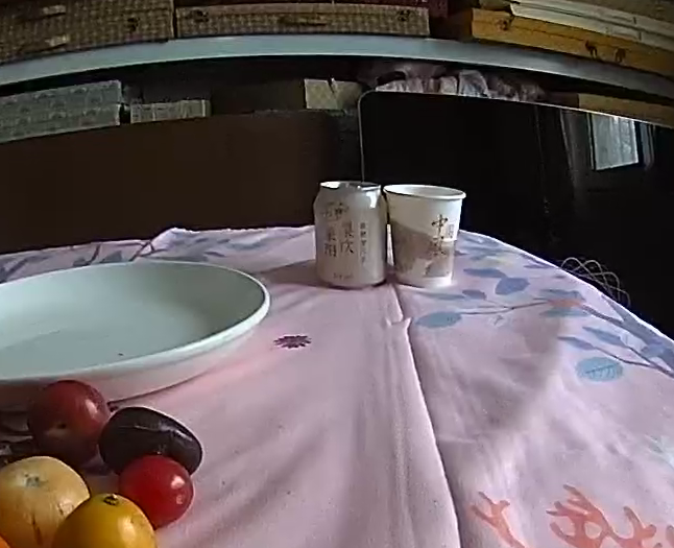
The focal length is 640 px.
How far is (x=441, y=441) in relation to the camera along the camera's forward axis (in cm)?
30.8

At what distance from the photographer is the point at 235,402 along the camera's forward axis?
0.346m

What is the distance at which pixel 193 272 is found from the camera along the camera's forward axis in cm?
50.7

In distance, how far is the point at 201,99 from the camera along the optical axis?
139.6 cm

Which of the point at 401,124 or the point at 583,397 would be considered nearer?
the point at 583,397

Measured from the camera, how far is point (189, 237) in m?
0.758

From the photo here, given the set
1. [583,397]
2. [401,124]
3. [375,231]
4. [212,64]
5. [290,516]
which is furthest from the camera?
[212,64]

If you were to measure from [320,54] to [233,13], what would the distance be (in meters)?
0.202

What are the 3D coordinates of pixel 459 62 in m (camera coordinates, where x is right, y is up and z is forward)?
(0.289, 0.486, 1.389)

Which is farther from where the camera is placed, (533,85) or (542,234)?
(533,85)

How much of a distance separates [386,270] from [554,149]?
0.881 m

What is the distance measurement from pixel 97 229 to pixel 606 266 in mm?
1095

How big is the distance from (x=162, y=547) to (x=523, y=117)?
1.247 meters

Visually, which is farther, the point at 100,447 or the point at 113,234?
the point at 113,234

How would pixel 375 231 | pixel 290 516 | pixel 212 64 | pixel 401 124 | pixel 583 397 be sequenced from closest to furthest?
pixel 290 516 < pixel 583 397 < pixel 375 231 < pixel 401 124 < pixel 212 64

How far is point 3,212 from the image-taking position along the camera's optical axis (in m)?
1.252

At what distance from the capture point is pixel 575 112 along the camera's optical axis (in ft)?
4.288

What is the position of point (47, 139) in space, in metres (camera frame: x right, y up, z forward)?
(-0.584, 0.315, 1.257)

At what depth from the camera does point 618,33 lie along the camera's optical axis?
1.358 m

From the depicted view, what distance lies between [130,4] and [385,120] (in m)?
0.562

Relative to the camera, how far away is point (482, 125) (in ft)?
4.214

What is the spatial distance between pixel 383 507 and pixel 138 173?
1164mm

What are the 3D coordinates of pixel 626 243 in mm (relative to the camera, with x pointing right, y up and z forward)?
(652, 107, 1358)
